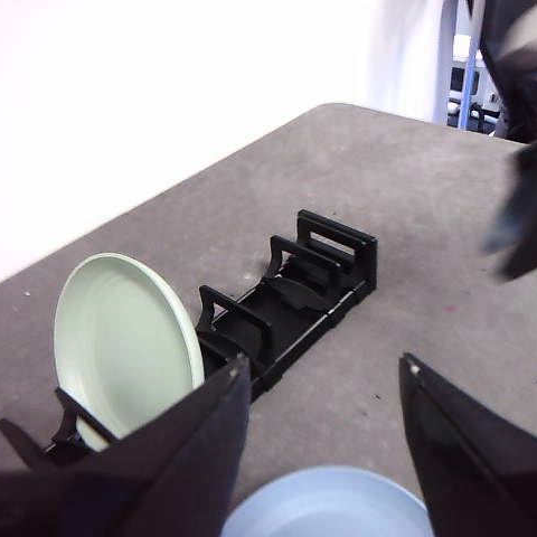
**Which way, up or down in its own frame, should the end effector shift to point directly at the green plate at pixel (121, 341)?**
Down

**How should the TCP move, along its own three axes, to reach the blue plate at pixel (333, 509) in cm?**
Right by 0.7 cm; down by 26.8 cm; forward by 21.7 cm

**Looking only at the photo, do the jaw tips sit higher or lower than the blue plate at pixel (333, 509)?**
Higher

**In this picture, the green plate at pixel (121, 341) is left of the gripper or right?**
Left

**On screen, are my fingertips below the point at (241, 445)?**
Nope

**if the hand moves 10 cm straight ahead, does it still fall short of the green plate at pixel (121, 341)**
Yep

